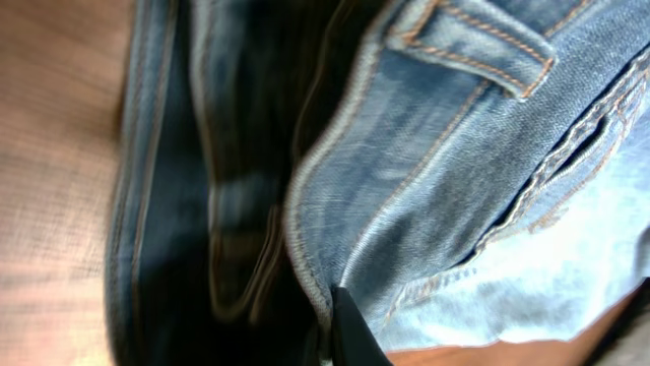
Estimate the distance between the camera and the spot at column 284, row 162. In centimetres, please. Leave out the unit.
Answer:
13.5
Estimate the distance between the camera and the spot at column 152, row 186. In centimetres, please. Leave out the unit.
Answer:
12.3
Estimate the distance between the camera and the spot at column 151, row 165. In centimetres, please. Leave out the unit.
Answer:
12.0
